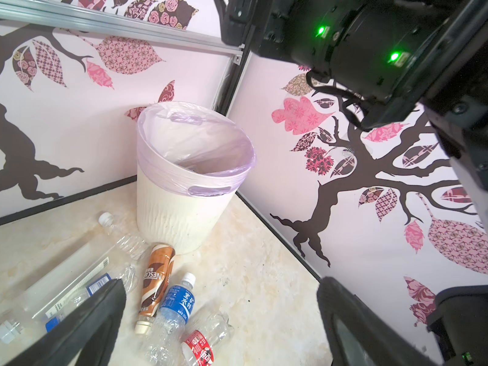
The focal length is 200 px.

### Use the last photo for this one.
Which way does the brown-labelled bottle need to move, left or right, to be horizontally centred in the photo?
Right.

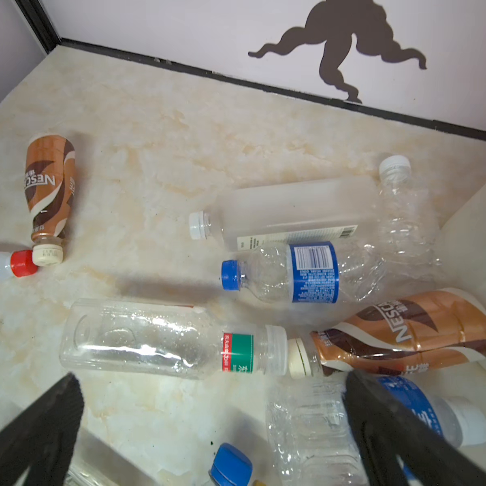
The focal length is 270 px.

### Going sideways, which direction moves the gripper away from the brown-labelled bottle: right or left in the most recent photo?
Left.

